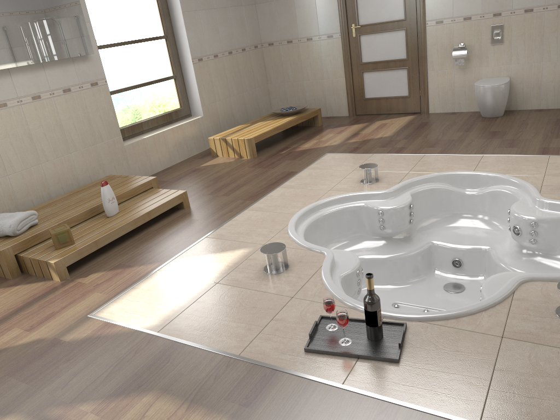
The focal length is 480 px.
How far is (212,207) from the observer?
397cm

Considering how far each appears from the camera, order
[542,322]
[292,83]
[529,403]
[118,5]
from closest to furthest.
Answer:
[529,403] → [542,322] → [118,5] → [292,83]

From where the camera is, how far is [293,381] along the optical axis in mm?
1935

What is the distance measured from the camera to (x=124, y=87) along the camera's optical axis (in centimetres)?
506

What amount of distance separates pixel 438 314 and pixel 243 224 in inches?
67.8

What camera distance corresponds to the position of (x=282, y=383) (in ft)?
6.35

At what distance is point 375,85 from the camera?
6.21 metres

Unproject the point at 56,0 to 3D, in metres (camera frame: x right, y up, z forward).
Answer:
(-1.88, 1.75, 4.07)

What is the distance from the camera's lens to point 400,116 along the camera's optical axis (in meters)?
6.06

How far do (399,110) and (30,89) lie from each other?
4187 mm

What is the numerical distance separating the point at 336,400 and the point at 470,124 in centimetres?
415

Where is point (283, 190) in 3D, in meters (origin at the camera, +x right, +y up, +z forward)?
(0.03, 0.17, 4.11)

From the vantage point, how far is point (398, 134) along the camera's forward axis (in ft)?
17.2

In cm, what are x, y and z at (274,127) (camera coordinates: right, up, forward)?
(-7, 94, 551)

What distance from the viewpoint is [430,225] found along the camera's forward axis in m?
3.88

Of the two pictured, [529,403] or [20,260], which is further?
[20,260]

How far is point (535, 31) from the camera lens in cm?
508

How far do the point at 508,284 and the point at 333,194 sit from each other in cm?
173

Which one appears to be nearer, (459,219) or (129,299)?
(129,299)

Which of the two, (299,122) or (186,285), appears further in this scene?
(299,122)

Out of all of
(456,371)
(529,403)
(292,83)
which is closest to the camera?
(529,403)

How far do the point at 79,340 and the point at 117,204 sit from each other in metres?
1.52

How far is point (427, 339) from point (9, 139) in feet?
11.6
